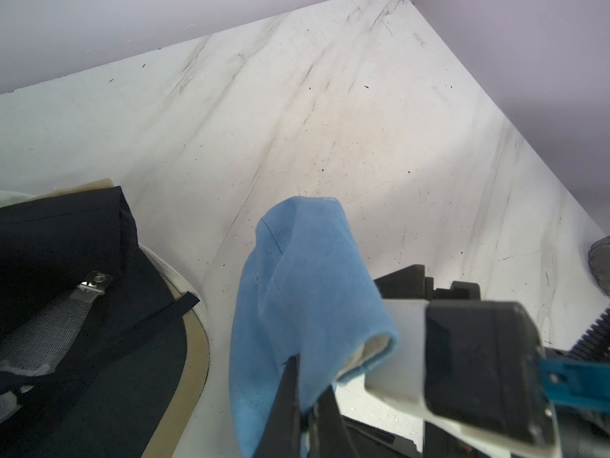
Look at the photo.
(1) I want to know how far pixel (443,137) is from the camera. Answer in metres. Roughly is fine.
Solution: Its depth is about 0.43m.
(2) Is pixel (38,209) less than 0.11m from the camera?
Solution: no
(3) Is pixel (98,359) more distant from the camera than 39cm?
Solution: no
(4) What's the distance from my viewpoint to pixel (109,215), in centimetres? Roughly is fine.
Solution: Maybe 20cm.
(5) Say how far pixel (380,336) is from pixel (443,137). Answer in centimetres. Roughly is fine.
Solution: The distance is about 44cm.
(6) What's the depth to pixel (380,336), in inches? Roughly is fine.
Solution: 3in or so.
